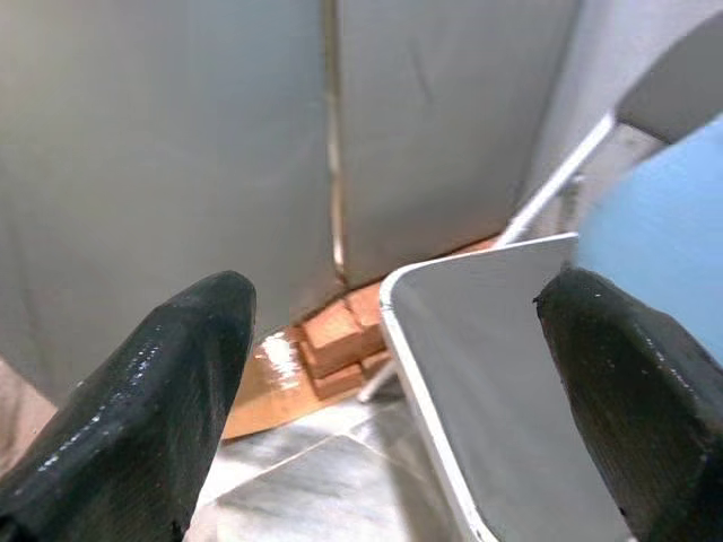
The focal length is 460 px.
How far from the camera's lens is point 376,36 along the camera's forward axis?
0.546m

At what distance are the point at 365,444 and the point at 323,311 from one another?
27.2cm

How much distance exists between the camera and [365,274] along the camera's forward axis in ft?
2.779

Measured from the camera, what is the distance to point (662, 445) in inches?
2.56

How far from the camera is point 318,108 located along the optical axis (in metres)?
0.587

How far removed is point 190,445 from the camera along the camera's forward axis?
71 mm

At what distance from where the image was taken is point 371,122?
63.1 cm

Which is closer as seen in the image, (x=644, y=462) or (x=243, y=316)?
(x=644, y=462)

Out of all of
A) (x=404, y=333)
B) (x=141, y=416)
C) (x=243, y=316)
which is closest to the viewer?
(x=141, y=416)

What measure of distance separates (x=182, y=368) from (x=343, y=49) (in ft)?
1.796

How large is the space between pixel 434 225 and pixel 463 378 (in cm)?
39.4

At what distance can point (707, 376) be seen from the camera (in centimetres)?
6.2

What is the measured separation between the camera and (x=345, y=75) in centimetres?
56.7

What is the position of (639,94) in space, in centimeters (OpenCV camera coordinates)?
(35.8, -21.9, 58.8)

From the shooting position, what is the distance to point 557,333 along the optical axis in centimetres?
9.5

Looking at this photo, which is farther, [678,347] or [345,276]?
[345,276]

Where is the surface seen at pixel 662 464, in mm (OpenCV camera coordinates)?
(43, 28, 65)

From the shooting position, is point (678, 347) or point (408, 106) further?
point (408, 106)

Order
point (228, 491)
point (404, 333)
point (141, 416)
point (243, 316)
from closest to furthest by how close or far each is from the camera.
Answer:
point (141, 416)
point (243, 316)
point (404, 333)
point (228, 491)

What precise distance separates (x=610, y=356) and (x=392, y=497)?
0.850 metres

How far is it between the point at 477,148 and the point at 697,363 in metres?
0.768

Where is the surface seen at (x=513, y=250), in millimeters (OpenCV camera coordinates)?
(209, -21, 630)

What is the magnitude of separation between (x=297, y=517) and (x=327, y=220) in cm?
51.7
